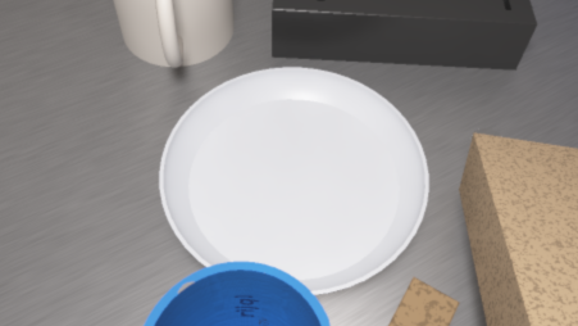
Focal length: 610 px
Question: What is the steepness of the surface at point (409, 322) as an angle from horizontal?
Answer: approx. 0°

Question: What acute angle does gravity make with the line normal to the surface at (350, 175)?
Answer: approx. 0°

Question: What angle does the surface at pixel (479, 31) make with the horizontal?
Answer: approx. 90°

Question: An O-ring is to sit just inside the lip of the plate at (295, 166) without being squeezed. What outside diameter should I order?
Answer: approx. 153 millimetres

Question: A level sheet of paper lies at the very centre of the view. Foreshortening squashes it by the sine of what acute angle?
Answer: approx. 56°

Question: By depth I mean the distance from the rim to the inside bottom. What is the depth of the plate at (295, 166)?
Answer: approx. 15 millimetres

